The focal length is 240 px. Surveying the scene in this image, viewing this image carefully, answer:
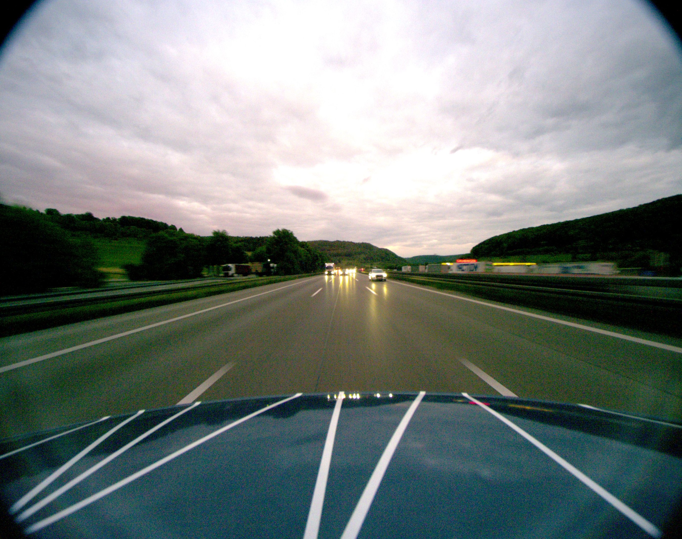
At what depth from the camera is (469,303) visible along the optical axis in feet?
35.0

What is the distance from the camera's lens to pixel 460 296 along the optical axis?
43.5ft

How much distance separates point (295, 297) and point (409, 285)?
461 inches

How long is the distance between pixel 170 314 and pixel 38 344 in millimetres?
3993

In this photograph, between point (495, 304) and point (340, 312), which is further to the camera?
point (495, 304)

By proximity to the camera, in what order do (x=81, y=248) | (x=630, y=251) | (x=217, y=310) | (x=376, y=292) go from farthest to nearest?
(x=81, y=248)
(x=376, y=292)
(x=217, y=310)
(x=630, y=251)

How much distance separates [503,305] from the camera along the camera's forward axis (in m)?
9.91

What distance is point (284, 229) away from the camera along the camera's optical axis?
57729 millimetres

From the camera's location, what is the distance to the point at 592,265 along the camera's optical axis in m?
45.2

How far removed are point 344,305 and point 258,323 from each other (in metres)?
4.43

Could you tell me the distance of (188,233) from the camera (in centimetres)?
6690

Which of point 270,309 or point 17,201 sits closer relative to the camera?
point 270,309

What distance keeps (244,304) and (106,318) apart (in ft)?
16.9

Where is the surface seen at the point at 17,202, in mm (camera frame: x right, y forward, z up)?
(-41701, 30723, 8880)

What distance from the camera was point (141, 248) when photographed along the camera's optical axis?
64.0 meters

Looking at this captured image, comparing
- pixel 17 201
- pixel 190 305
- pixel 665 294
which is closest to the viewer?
pixel 665 294

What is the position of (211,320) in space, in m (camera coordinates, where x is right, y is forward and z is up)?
(-4.65, 8.50, -1.71)

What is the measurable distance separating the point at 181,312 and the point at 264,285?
57.1 ft

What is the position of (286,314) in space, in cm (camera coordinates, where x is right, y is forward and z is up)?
(-212, 914, -162)

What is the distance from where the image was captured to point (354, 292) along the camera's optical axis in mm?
16718

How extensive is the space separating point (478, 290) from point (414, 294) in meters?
3.54

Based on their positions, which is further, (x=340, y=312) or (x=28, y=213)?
(x=28, y=213)

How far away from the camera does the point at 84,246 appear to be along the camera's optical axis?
130 ft
